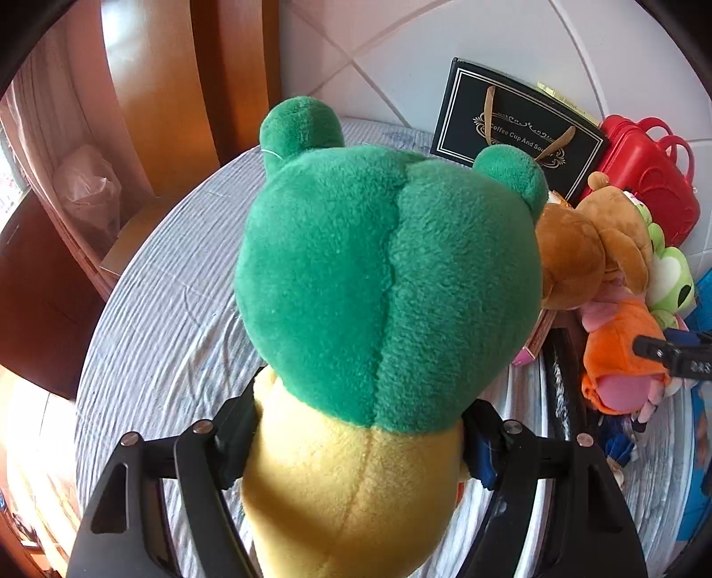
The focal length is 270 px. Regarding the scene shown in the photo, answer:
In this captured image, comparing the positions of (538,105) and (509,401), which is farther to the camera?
(538,105)

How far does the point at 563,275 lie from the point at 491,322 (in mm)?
164

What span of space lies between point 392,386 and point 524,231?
0.054 metres

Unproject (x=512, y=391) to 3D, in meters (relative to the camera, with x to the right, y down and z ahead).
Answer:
(0.144, 0.083, 0.213)

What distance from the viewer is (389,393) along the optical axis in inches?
2.48

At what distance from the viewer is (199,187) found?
334 mm

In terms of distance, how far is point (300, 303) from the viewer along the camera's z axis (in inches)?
2.56

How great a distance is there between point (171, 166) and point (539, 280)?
74.1cm

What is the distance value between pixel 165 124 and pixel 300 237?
0.641m

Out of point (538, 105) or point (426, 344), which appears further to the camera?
point (538, 105)

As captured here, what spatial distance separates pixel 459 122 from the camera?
1.120ft

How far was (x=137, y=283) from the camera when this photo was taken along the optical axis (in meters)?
0.247

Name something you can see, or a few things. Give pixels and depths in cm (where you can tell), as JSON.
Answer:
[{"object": "pale blue striped sheet", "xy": [169, 302], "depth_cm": 23.8}, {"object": "green-headed plush toy", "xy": [383, 275], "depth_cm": 6.1}, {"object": "white tiled wall", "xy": [489, 41]}]

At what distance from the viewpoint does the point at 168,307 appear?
235mm

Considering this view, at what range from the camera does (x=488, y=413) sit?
81 millimetres

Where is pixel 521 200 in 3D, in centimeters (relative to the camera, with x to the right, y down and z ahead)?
(5.1, -3.1, 6.8)

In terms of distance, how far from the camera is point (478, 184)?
0.062 meters

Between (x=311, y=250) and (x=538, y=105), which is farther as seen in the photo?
(x=538, y=105)
